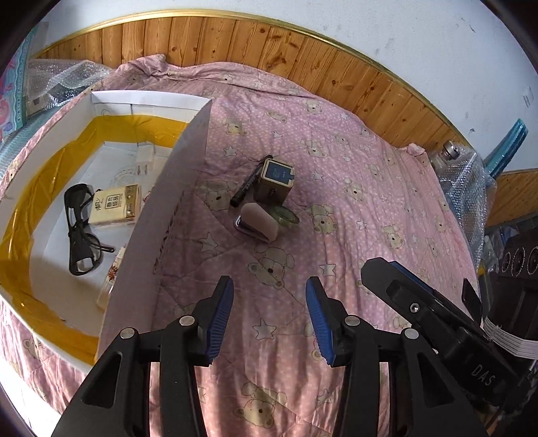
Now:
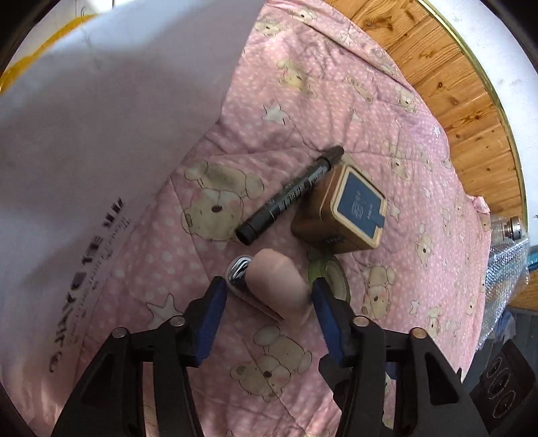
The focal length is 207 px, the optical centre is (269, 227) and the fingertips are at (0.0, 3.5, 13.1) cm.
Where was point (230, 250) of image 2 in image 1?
[230, 212]
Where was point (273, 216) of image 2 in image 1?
[244, 192]
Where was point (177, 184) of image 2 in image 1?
[197, 193]
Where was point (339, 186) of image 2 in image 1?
[264, 168]
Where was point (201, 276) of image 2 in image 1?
[221, 225]
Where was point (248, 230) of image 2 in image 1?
[235, 199]
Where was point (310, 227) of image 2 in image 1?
[260, 192]
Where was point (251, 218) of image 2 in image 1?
[234, 195]
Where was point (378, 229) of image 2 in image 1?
[291, 180]
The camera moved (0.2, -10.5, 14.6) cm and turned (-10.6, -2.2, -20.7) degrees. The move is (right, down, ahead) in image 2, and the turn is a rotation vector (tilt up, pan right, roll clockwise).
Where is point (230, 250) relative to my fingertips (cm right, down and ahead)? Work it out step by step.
In image 1: (230, 212)
Lens distortion: small
Without the rotation = (230, 212) rotated by (10.6, 2.2, 20.7) degrees = (252, 162)
Shift in y = 162 - 250 = -88 px
Pixels from centre = 162 - 227 = -65 px
Depth = (focal length × move down - pixels from centre × move ahead) / shift = (207 × (-10.5) - (-65) × 14.6) / (-88) = (-2173.5 - (-949)) / (-88) = -1224.5 / (-88) = 13.9 cm
Right of the camera = (x - centre x) × depth / focal length = (230 - 269) × 13.9 / 207 = -2.6 cm
Down from the camera = (y - centre y) × depth / focal length = (250 - 227) × 13.9 / 207 = 1.5 cm
Offset = (right, down, depth) - fingertips = (-2.6, 1.5, 13.9) - (0.0, 3.5, 13.1) = (-2.6, -2.0, 0.8) cm
Is that point where the fingertips would close? maybe
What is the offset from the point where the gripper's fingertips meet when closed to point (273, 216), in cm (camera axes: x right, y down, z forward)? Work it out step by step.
In image 1: (244, 192)
Lens distortion: small
Without the rotation = (244, 192) rotated by (10.6, 2.2, 20.7) degrees = (273, 146)
Shift in y = 146 - 216 = -70 px
Pixels from centre = 146 - 227 = -81 px
Depth = (focal length × move down - pixels from centre × move ahead) / shift = (207 × (-10.5) - (-81) × 14.6) / (-70) = (-2173.5 - (-1182.6)) / (-70) = -990.9 / (-70) = 14.2 cm
Right of the camera = (x - centre x) × depth / focal length = (273 - 269) × 14.2 / 207 = 0.3 cm
Down from the camera = (y - centre y) × depth / focal length = (216 - 227) × 14.2 / 207 = -0.8 cm
Offset = (right, down, depth) - fingertips = (0.3, -0.8, 14.2) - (0.0, 3.5, 13.1) = (0.3, -4.3, 1.1) cm
Is that point where the fingertips would close? no
